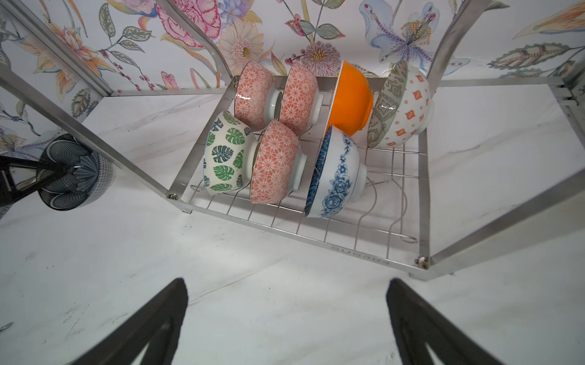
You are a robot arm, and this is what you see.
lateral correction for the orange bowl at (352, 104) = right
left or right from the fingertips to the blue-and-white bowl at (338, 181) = right
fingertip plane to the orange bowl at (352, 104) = 224 mm
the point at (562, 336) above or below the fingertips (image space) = below
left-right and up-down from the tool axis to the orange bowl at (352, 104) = right 87 mm, then up 45 mm
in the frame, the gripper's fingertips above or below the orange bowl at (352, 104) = below
